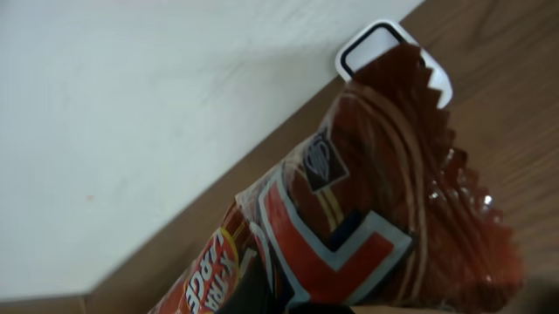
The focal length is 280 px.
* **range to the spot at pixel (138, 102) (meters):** 0.352
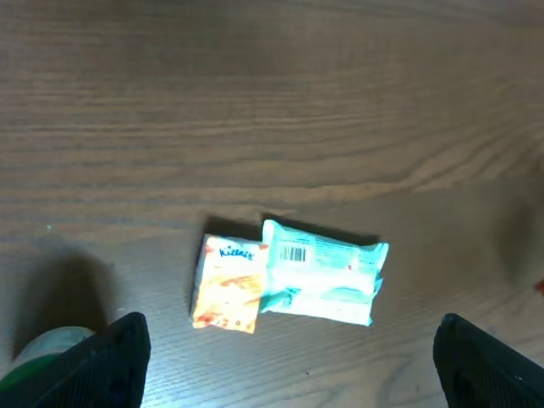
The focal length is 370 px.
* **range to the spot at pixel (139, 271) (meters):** 0.298
